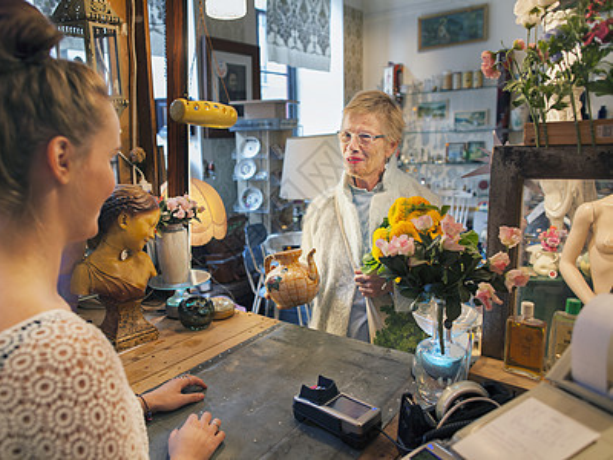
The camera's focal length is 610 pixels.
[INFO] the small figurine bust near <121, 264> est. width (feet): 0.6
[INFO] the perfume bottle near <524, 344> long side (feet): 0.5
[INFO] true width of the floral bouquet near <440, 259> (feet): 1.0
